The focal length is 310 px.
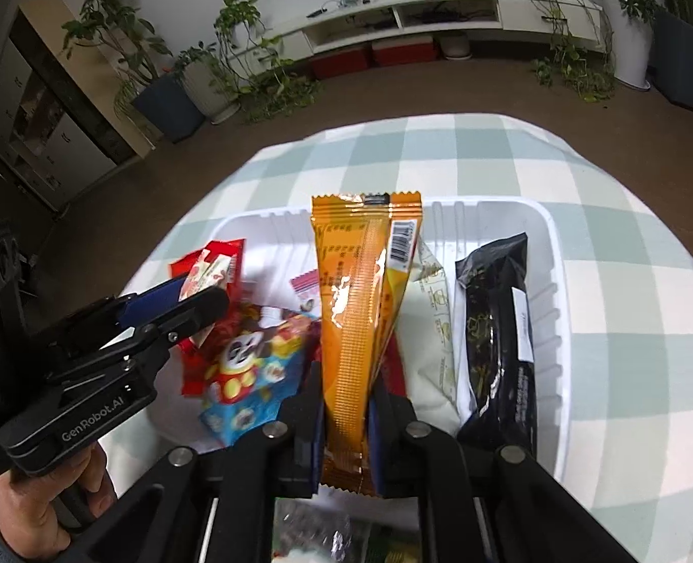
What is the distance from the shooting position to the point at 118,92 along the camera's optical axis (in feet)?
5.341

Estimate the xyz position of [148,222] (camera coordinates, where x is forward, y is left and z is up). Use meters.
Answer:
(1.460, 1.106, 0.337)

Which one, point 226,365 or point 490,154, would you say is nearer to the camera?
point 226,365

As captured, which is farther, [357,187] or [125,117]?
[125,117]

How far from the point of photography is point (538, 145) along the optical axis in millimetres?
225

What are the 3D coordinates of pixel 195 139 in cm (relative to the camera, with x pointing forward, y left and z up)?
(179.0, 103.5, 98.0)

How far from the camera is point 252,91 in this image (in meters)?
1.549

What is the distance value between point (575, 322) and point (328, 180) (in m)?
0.239

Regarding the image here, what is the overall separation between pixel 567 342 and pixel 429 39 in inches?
66.54

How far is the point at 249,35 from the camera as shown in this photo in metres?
1.286

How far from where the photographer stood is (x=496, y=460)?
0.059 m

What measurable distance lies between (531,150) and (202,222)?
0.353 metres

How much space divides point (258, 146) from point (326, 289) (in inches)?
58.64

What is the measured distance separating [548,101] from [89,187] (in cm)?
427.2

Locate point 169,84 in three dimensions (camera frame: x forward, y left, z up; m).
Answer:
(1.451, 1.132, 1.279)

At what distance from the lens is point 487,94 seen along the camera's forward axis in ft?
3.356

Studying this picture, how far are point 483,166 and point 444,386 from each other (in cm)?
18.8

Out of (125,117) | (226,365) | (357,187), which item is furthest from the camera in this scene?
(125,117)

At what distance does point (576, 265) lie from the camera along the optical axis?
164 mm

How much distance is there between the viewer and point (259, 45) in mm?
1263

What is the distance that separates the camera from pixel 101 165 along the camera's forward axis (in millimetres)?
2314

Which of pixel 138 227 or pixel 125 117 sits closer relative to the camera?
pixel 138 227

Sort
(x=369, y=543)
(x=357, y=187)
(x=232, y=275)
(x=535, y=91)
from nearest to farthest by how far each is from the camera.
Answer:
(x=369, y=543)
(x=232, y=275)
(x=357, y=187)
(x=535, y=91)
